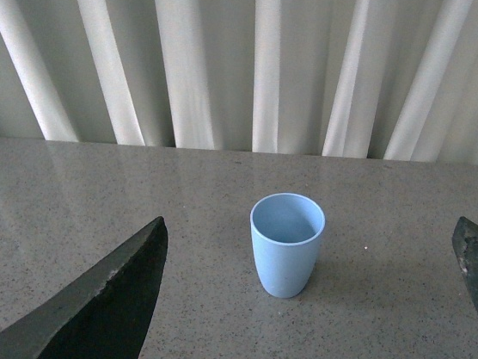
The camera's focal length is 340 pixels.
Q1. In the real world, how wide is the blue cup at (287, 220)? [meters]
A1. Around 0.068 meters, I'd say.

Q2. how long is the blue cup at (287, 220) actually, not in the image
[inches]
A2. Roughly 4.6 inches.

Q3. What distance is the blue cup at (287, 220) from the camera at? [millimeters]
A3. 409 millimeters, roughly.

